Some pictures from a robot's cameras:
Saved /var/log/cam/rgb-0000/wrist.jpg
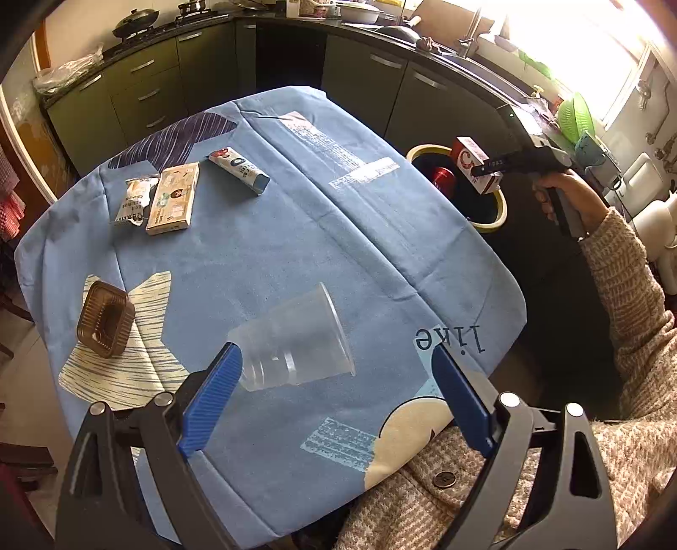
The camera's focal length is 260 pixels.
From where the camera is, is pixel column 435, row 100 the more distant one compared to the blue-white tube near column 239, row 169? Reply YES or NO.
YES
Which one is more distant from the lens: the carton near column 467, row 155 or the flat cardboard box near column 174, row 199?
the carton
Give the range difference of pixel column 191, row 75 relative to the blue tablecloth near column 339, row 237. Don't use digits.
eighty centimetres
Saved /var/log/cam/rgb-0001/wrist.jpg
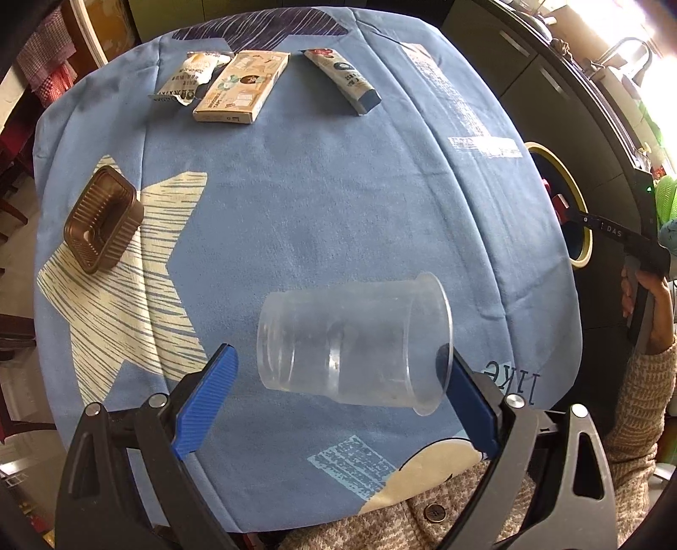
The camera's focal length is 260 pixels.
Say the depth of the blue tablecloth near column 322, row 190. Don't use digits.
eighteen centimetres
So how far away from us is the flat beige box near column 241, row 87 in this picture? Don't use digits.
seventeen centimetres
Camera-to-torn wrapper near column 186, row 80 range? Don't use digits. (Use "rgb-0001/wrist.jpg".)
fifteen centimetres
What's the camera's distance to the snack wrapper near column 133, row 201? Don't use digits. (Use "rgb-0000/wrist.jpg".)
twenty-three centimetres
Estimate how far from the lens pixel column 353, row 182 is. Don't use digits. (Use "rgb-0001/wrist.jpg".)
nineteen centimetres
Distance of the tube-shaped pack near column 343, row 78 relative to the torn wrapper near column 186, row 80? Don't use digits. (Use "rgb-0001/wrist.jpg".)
fourteen centimetres
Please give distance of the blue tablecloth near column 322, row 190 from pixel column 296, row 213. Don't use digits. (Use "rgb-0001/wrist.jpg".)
three centimetres
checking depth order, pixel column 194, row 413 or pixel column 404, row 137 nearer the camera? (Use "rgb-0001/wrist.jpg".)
pixel column 194, row 413
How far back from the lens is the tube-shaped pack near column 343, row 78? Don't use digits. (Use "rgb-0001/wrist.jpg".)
eighteen centimetres
